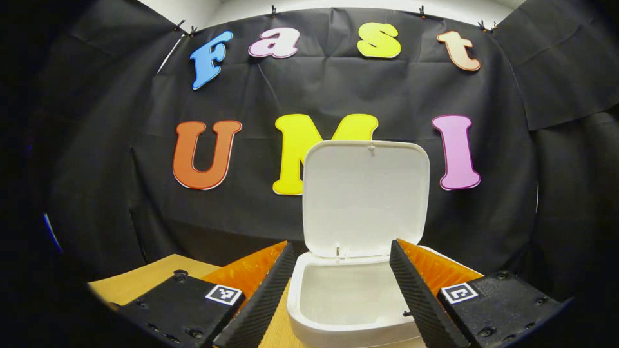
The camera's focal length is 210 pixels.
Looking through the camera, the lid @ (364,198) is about 27 cm away.
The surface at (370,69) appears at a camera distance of 65 cm.
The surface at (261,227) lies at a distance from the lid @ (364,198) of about 45 cm.
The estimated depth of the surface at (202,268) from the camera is 61 cm.
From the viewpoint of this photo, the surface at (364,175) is 27 cm away.
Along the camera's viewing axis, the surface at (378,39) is 65 cm out.
